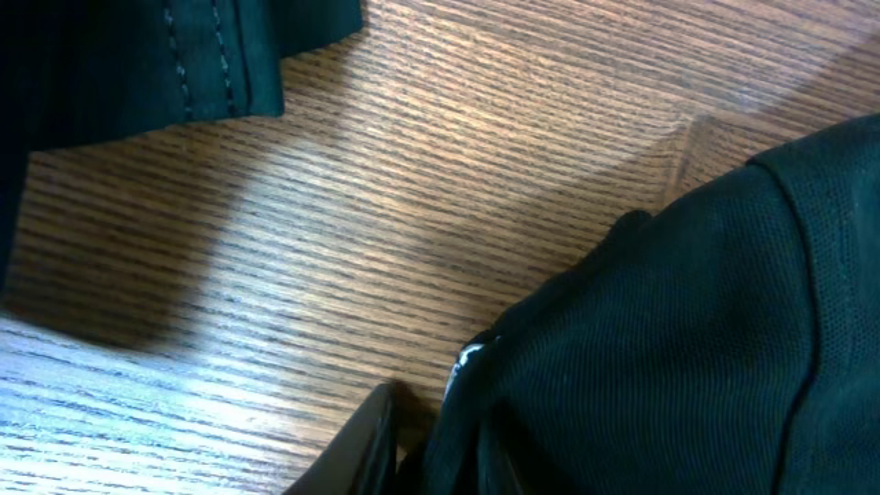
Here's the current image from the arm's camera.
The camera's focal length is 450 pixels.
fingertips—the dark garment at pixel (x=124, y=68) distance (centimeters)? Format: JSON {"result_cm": 8.1}
